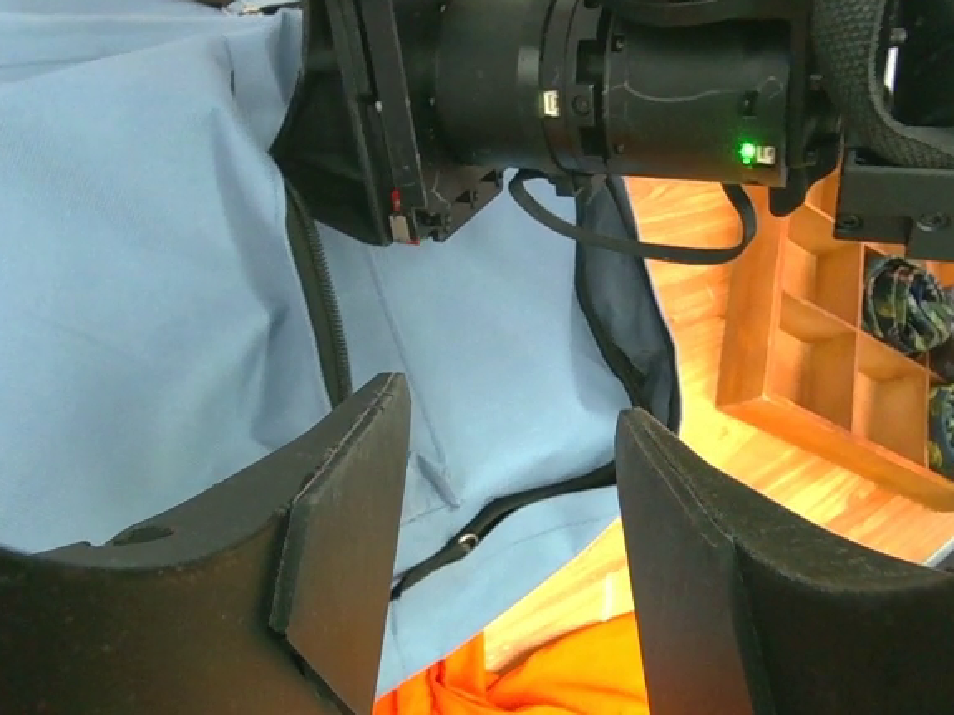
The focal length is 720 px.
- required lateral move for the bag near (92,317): Left
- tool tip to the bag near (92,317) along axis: 7 cm
